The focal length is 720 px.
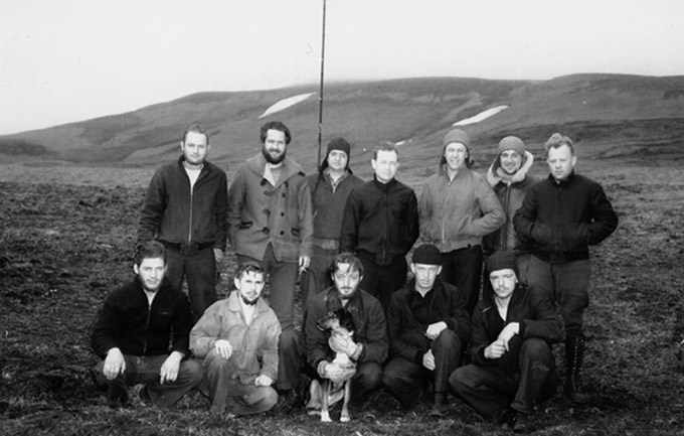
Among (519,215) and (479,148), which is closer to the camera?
(519,215)

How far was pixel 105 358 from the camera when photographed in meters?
5.74

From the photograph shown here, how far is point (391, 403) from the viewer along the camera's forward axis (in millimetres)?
6441

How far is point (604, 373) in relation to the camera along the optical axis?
7.27 metres

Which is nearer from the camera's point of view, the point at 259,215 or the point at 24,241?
the point at 259,215

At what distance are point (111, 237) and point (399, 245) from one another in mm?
8491

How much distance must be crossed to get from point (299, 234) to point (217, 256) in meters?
0.83

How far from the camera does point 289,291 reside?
7.18m

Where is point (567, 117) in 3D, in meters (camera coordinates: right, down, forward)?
(13.73, -6.11, 43.62)

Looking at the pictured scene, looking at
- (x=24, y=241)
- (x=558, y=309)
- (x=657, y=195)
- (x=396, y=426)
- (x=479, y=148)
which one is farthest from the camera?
(x=479, y=148)

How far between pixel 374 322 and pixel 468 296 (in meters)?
1.25

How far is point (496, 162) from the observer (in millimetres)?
7137

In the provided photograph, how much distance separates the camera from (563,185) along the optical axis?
257 inches

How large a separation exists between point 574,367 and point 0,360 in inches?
208

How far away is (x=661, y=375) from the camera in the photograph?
7125mm

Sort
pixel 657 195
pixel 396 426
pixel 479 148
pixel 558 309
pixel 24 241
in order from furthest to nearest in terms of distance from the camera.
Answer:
pixel 479 148 > pixel 657 195 > pixel 24 241 > pixel 558 309 > pixel 396 426

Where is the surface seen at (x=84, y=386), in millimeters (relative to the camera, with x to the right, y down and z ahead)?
(-2257, 1476, 6305)

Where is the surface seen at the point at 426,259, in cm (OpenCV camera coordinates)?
(74, 36, 622)

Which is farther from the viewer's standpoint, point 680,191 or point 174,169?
point 680,191

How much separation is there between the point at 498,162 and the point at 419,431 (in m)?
2.89

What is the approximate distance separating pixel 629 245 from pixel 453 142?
8.23m

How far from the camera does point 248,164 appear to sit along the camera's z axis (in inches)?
280

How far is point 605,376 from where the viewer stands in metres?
7.17
